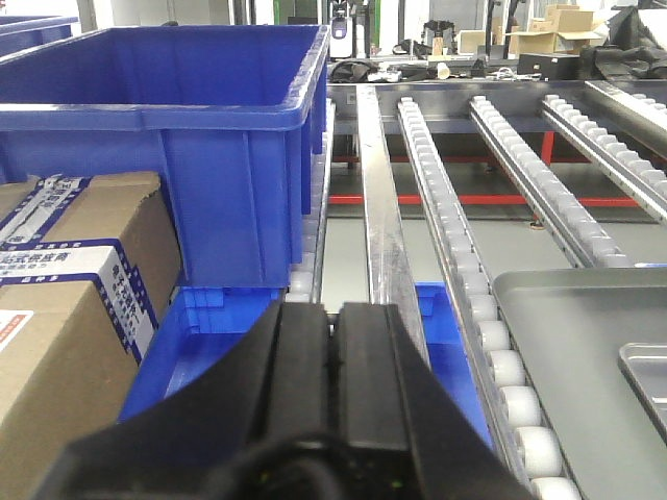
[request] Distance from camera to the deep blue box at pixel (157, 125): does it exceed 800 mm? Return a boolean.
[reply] False
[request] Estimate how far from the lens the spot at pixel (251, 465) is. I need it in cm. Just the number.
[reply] 6.2
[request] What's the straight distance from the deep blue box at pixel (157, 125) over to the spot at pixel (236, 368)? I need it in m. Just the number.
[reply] 0.319
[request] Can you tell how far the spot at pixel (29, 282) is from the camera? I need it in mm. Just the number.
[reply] 300
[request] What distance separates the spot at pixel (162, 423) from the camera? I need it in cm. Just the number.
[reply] 7.1
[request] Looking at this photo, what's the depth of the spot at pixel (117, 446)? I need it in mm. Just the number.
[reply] 64
